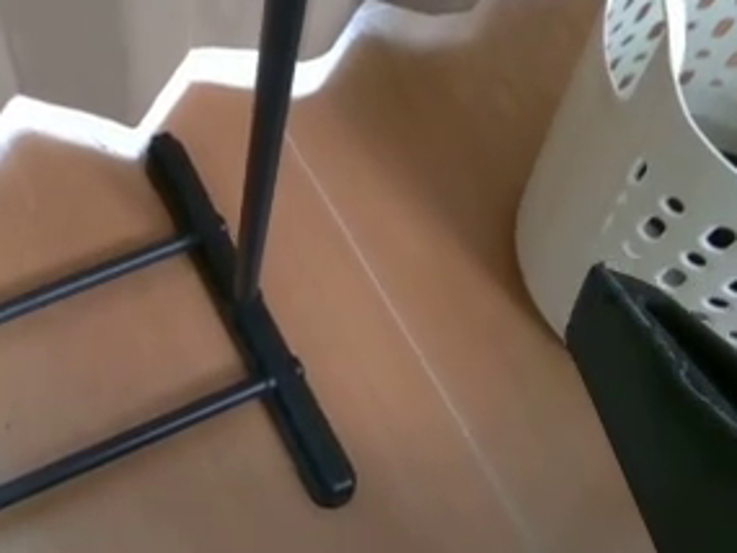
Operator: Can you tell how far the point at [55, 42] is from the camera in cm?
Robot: 72.4 cm
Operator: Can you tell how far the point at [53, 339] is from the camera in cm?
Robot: 72.1 cm
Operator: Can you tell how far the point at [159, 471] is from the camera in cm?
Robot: 68.6 cm
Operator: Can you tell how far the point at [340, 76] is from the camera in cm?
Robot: 93.2 cm
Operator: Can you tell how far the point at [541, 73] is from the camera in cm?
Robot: 99.0 cm
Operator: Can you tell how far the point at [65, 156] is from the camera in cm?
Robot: 81.1 cm
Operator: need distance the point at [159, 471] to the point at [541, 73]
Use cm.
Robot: 60.7 cm
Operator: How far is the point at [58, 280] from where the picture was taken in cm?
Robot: 74.6 cm
